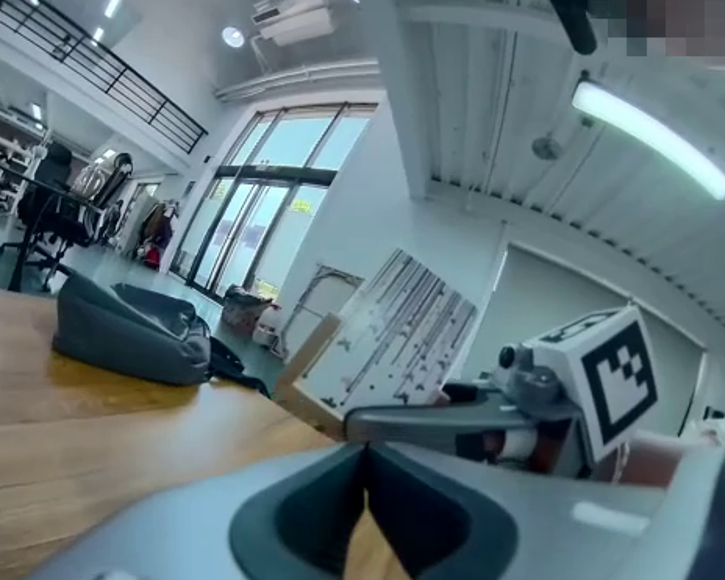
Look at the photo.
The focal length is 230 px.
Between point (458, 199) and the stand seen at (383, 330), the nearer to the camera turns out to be the stand seen at (383, 330).
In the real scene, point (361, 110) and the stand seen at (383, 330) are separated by four hundred eighty-three centimetres, point to point.
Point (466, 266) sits two hundred forty-three centimetres from the camera.
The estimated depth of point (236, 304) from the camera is two hundred sixty-nine centimetres.
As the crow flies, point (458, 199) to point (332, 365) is two hundred ninety centimetres.
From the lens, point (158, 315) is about fifty-one centimetres away.
